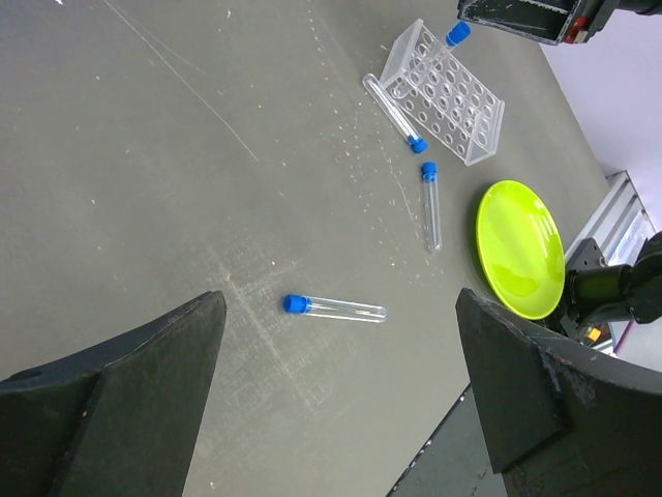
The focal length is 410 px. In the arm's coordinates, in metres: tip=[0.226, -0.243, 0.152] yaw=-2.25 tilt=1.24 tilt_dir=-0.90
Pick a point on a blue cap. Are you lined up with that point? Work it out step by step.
Blue cap: pixel (460, 31)
Going straight down, the gripper lands at: (226, 333)
Offset right in the picture ≈ 0.137 m
Offset up in the picture ≈ 0.234 m
Picture right, in the arm's axes = (cos(yaw), sin(yaw)) = (cos(-2.25), sin(-2.25)) = (-0.628, -0.778)
Picture up, in the arm's axes = (-sin(yaw), cos(yaw)) = (0.778, -0.628)
Move = offset right · picture right + offset up · picture up = 0.137 · (-0.628, -0.778) + 0.234 · (0.778, -0.628) = (0.096, -0.254) m
Target = tip + move = (0.226, -0.243) + (0.096, -0.254) = (0.322, -0.497) m
Length of the move = √(0.096² + (-0.254)²) = 0.272 m
Lined up (within 0.02 m)? 0.272 ≥ 0.02, so no
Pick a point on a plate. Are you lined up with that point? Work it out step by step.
Plate: pixel (520, 245)
Going straight down, the gripper lands at: (226, 333)
Offset right in the picture ≈ 0.322 m
Offset up in the picture ≈ 0.114 m
Picture right, in the arm's axes = (cos(yaw), sin(yaw)) = (cos(-2.25), sin(-2.25)) = (-0.628, -0.778)
Picture up, in the arm's axes = (-sin(yaw), cos(yaw)) = (0.778, -0.628)
Move = offset right · picture right + offset up · picture up = 0.322 · (-0.628, -0.778) + 0.114 · (0.778, -0.628) = (-0.114, -0.322) m
Target = tip + move = (0.226, -0.243) + (-0.114, -0.322) = (0.112, -0.565) m
Length of the move = √((-0.114)² + (-0.322)²) = 0.342 m
Lined up (within 0.02 m)? 0.342 ≥ 0.02, so no
